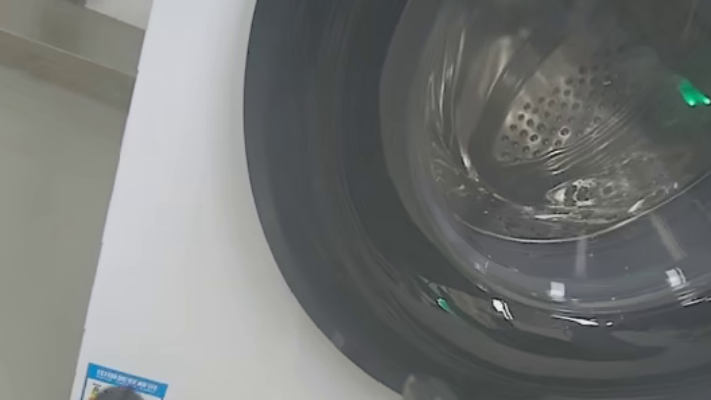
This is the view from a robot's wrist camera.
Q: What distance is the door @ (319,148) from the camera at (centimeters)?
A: It's 38.4 centimeters away.
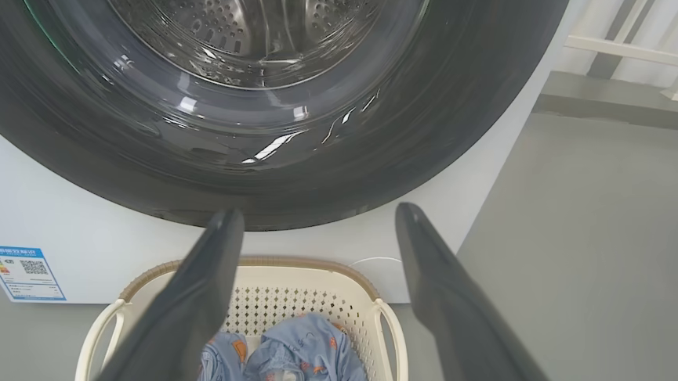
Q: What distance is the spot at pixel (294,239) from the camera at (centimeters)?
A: It's 46.2 centimeters away.
